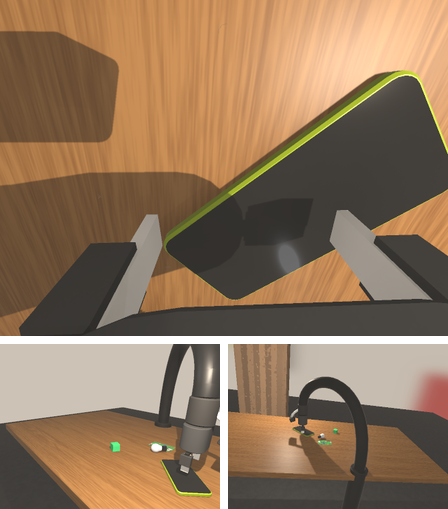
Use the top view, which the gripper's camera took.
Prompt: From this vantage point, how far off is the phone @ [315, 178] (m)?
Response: Approx. 0.10 m

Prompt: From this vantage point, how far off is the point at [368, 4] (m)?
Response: Approx. 0.08 m

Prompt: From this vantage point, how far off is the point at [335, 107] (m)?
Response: Approx. 0.09 m

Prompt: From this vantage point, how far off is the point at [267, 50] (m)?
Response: Approx. 0.08 m

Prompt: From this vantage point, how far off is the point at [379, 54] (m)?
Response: Approx. 0.08 m

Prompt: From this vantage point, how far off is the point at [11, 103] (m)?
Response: Approx. 0.09 m

